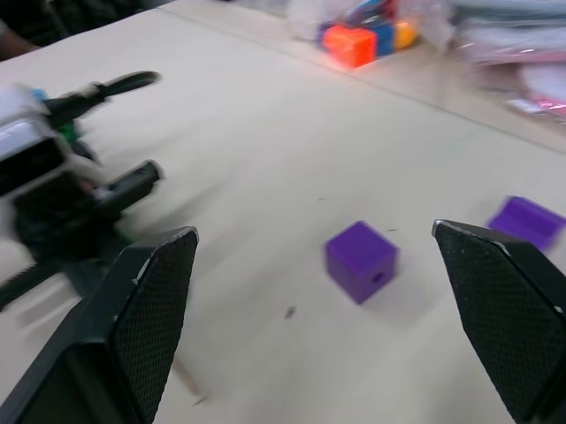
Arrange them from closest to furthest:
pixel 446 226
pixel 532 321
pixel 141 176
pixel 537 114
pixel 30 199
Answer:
pixel 532 321 → pixel 446 226 → pixel 30 199 → pixel 141 176 → pixel 537 114

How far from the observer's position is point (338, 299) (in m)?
0.191

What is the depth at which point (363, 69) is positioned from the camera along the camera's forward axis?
0.403 meters

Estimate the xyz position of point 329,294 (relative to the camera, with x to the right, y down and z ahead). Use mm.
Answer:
(26, 48, 195)

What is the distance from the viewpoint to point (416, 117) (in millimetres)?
318

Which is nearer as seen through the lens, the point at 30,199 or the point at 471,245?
the point at 471,245

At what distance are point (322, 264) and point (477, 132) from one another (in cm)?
19.0

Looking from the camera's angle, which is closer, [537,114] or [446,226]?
[446,226]

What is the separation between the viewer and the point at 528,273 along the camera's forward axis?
66 millimetres

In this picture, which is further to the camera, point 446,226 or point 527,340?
point 446,226

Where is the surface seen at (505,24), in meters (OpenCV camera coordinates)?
(0.228, -0.190, 0.351)

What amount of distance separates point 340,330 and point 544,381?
123mm

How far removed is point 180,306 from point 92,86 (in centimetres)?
15.4

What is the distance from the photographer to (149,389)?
0.068 metres

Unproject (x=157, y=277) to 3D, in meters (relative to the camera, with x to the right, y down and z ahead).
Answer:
(-0.026, 0.014, 0.071)

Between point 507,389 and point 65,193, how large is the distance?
19.6 cm

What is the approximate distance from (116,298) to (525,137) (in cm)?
32.5

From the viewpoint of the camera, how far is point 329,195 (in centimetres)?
25.2

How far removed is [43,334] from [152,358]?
193 mm

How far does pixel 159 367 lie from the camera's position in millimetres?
72

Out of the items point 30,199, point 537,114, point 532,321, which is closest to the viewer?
point 532,321

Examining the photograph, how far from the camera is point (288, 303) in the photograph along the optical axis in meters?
0.194

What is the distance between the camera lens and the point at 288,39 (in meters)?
0.500
